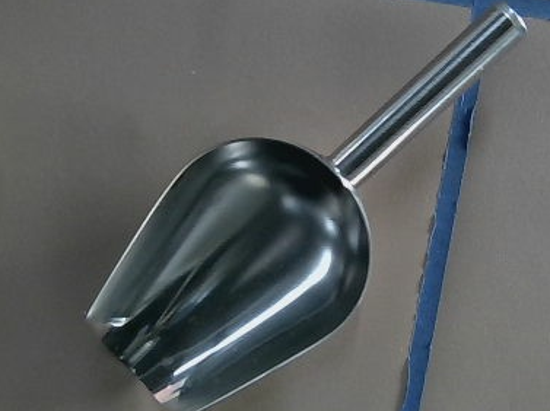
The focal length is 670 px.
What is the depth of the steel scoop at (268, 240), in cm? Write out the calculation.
True span ≈ 23.5 cm
Endpoints: (133, 369), (512, 10)
Apparent span = sqrt((512 - 133)^2 + (369 - 10)^2) = 522 px
Distance = focal length * true span / apparent span = 670 * 23.5 / 522 = 30.2 cm
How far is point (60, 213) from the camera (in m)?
0.337
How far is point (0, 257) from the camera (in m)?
0.340
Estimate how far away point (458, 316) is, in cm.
33.0
